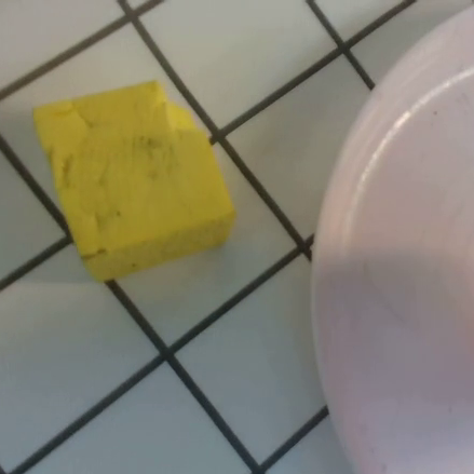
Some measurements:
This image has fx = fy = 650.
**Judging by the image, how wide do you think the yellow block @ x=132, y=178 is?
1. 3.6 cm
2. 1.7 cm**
1.

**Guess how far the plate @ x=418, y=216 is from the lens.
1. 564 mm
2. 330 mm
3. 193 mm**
3.

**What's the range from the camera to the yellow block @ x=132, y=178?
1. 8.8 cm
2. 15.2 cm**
2.

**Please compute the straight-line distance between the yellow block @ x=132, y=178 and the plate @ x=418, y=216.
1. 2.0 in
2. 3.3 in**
2.

